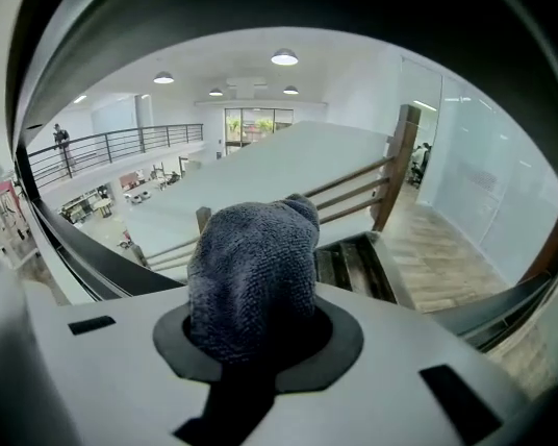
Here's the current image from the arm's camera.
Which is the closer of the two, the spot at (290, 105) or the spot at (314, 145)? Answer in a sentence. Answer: Between the spot at (290, 105) and the spot at (314, 145), the one that comes first in depth is the spot at (314, 145).
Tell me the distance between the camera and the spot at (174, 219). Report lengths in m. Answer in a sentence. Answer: Seen from the camera, the spot at (174, 219) lies at a depth of 2.02 meters.
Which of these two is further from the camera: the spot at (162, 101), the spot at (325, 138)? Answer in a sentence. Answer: For the spot at (162, 101) versus the spot at (325, 138), the deeper object is the spot at (162, 101).
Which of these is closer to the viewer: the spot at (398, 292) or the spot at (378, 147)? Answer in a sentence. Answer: Depth-wise, of the spot at (398, 292) and the spot at (378, 147), the nearer is the spot at (398, 292).
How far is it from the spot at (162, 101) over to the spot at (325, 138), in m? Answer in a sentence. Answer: The spot at (325, 138) lies at a distance from the spot at (162, 101) of about 6.24 meters.
